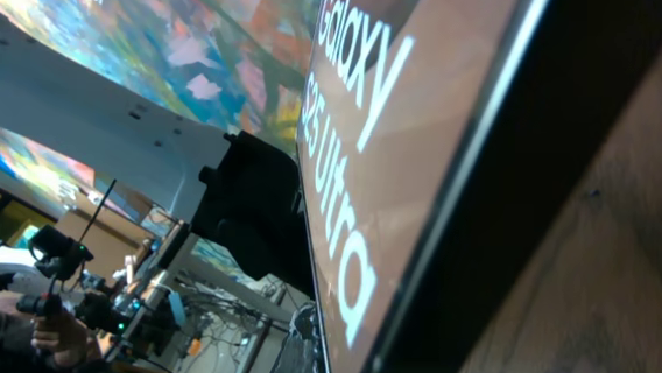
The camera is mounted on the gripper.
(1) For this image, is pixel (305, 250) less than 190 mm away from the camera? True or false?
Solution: False
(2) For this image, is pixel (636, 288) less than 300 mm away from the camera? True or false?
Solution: True
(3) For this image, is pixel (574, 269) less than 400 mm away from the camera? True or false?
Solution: True
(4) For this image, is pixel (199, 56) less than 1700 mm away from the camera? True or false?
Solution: True
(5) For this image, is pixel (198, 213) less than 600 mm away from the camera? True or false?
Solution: True
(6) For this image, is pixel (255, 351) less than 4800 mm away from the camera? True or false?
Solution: True
